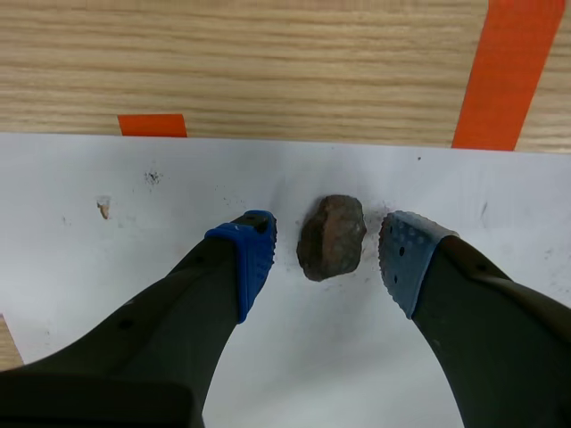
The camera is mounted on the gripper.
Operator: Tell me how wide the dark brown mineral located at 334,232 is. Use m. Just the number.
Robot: 0.020
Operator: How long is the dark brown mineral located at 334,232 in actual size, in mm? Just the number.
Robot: 30
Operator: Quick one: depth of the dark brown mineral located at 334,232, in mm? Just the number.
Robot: 112
